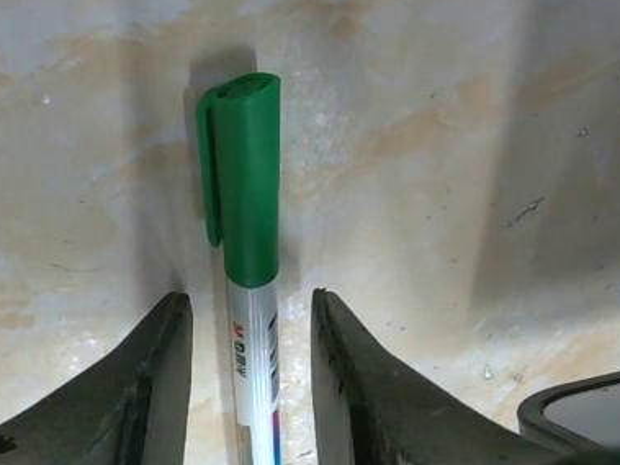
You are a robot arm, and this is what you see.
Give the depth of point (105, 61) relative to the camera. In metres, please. Roughly 0.117 m.
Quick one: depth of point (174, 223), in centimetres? Roughly 13.9 cm.
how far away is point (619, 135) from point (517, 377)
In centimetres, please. Roughly 7.4 cm.
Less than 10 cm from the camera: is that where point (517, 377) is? No.
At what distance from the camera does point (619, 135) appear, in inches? Roughly 6.4 in.
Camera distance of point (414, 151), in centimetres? Roughly 14.8 cm.
